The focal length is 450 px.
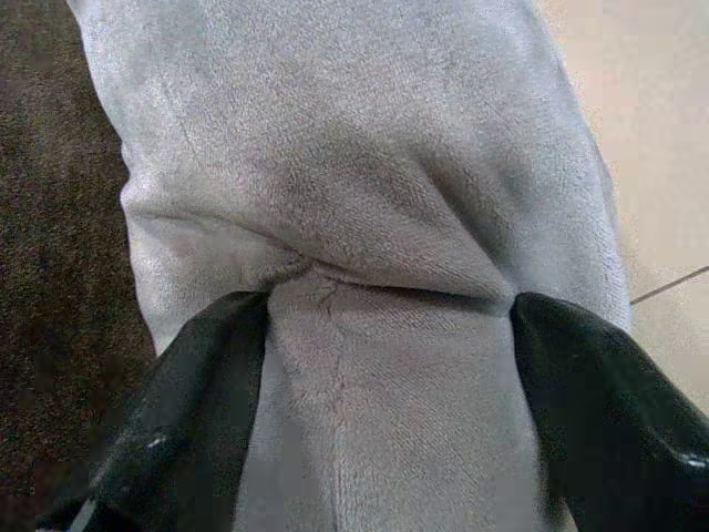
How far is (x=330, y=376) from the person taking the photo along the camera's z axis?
0.087 metres

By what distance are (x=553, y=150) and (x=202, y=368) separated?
3.20 inches

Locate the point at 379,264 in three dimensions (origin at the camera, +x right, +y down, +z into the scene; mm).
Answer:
(4, -1, 86)

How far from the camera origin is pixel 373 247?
84mm

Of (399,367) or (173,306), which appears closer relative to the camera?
(399,367)

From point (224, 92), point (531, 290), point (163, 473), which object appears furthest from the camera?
point (531, 290)

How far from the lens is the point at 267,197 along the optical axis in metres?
0.083

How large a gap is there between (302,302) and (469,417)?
0.130 ft

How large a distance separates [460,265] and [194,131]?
0.057 m

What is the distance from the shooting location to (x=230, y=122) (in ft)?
0.267

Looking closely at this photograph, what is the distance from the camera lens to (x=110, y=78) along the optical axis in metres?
0.099

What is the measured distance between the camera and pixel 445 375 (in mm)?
87

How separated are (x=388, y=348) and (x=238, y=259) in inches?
1.52

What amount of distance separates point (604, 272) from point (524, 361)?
3.5cm

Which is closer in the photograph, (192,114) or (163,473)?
(163,473)

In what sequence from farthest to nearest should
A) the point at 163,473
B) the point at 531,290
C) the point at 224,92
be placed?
the point at 531,290
the point at 224,92
the point at 163,473

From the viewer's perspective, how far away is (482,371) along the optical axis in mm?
89

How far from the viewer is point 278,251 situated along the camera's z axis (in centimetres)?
9.5

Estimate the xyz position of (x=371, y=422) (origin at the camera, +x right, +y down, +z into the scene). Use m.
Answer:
(0.003, 0.027, 0.083)

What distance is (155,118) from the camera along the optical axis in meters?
0.092

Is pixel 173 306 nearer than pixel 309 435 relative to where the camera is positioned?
No

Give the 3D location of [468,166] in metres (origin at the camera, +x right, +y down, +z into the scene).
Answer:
(0.020, -0.019, 0.084)

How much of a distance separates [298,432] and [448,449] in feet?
0.089
